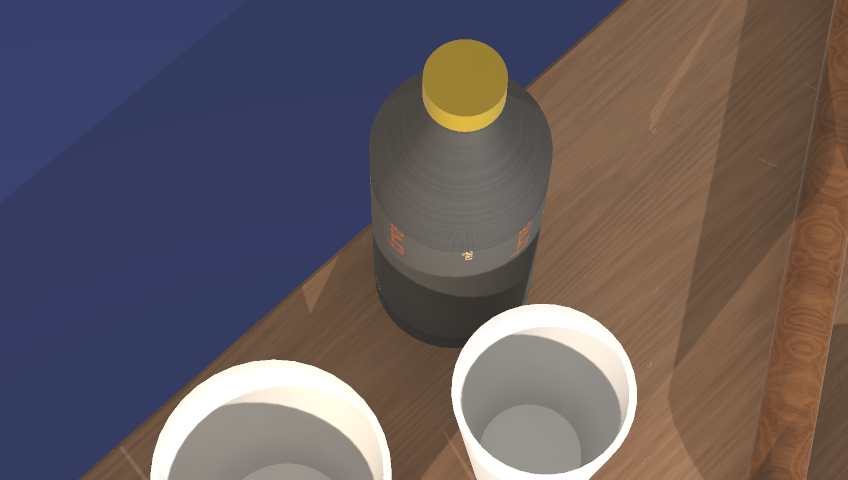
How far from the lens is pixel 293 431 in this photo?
81.5 centimetres

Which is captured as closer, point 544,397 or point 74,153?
point 544,397

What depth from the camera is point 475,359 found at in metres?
0.779

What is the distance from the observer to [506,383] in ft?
2.718

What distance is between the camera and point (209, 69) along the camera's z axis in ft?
5.411

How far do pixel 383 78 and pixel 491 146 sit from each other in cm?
94.0

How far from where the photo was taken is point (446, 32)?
166.3 centimetres

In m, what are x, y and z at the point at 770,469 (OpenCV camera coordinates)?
(0.145, 0.096, 0.825)

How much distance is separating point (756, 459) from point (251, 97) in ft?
2.896

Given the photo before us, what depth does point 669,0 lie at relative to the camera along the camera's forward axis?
931 mm

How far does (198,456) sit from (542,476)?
142 mm

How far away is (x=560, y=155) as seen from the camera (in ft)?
2.960

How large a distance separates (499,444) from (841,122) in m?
0.211

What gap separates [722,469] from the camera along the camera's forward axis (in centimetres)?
85.0

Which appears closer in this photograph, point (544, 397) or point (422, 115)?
point (422, 115)

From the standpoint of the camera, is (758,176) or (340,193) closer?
(758,176)

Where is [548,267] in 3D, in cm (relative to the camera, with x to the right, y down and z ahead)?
(5.6, 1.2, 88.3)
